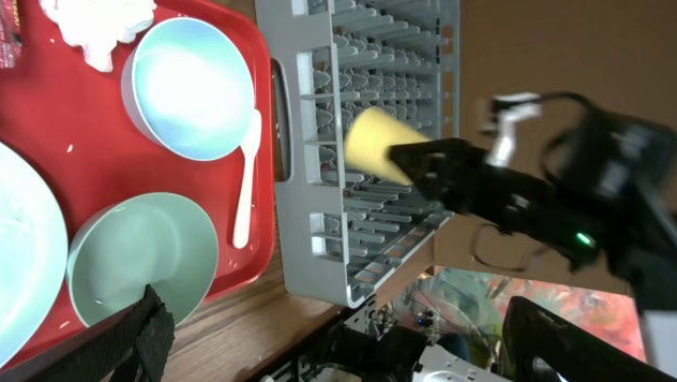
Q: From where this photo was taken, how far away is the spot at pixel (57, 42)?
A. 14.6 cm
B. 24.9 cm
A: B
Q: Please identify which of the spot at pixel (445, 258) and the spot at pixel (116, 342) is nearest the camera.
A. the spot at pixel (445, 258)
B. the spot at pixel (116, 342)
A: B
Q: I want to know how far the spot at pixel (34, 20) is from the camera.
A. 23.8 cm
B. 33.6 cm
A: A
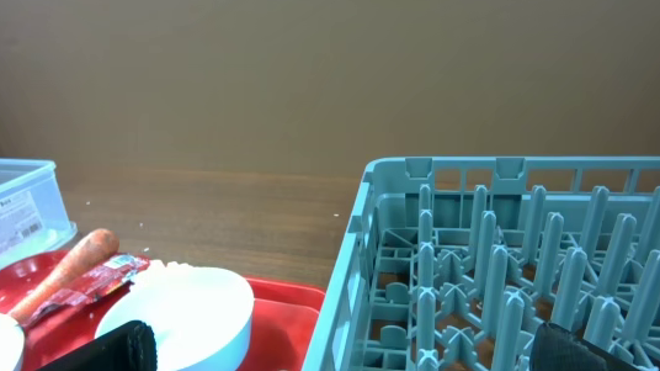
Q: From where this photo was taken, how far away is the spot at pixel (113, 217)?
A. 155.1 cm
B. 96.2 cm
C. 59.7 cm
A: C
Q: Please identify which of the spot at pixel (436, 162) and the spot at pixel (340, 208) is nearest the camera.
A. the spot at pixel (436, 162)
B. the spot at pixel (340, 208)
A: A
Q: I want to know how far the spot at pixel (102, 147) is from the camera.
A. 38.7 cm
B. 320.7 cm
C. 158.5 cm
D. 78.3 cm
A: D
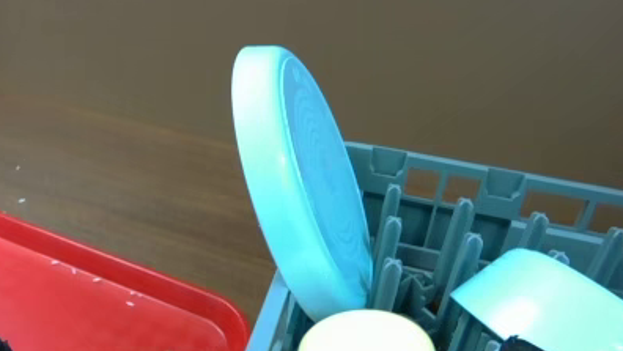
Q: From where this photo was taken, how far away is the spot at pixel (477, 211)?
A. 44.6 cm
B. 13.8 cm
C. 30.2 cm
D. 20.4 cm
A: A
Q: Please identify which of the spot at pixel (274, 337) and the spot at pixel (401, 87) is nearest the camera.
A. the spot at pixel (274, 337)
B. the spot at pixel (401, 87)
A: A
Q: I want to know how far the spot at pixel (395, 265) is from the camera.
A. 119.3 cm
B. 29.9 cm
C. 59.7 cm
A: B
